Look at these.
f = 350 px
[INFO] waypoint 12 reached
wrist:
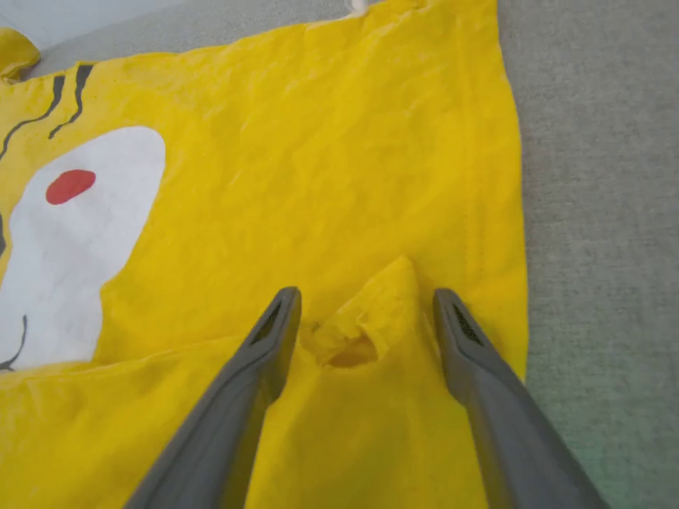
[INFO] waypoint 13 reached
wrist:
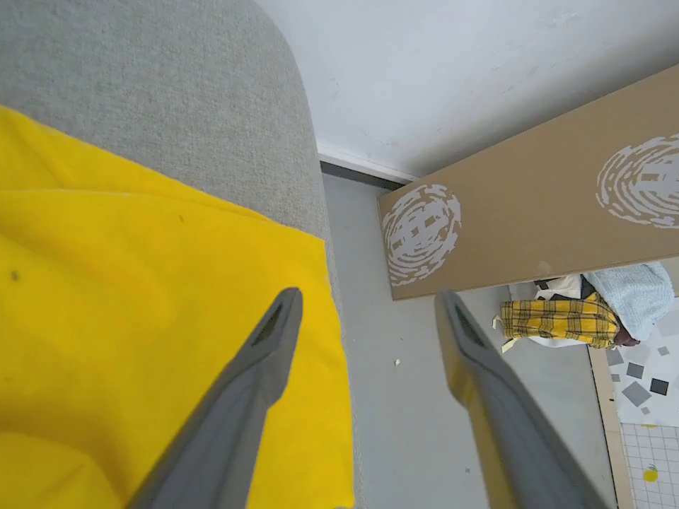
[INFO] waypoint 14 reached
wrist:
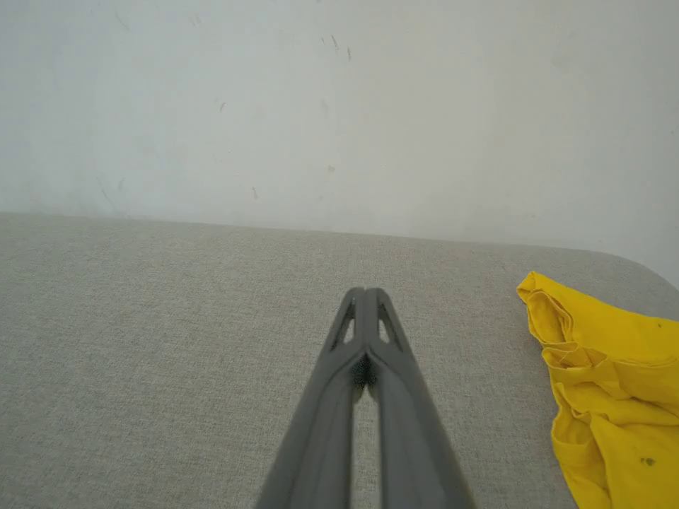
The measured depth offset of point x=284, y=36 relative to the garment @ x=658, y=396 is 0.246 m.
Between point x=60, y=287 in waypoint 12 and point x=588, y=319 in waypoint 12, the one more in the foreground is point x=588, y=319 in waypoint 12.
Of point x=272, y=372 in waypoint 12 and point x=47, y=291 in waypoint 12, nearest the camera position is point x=272, y=372 in waypoint 12.
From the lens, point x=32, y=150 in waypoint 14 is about 0.588 m away.
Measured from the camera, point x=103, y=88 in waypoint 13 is 0.164 m away.
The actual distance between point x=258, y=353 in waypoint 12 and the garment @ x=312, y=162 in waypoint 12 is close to 0.080 m.
